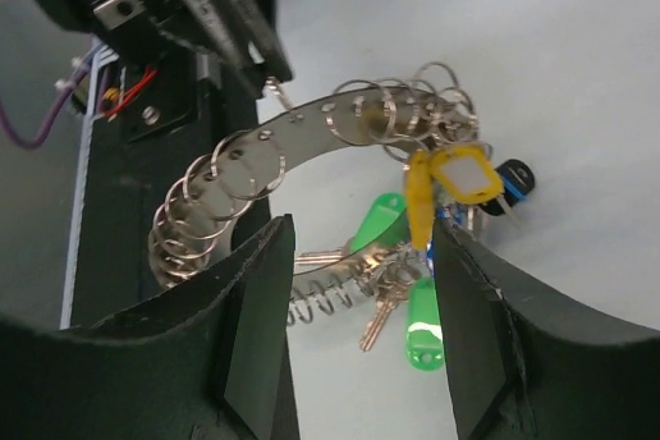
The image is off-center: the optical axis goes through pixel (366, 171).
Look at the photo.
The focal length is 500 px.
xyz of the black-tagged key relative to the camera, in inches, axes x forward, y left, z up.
(10.9, -3.3, -0.1)
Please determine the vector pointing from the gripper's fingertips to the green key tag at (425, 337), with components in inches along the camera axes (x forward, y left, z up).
(4.2, -1.2, -2.7)
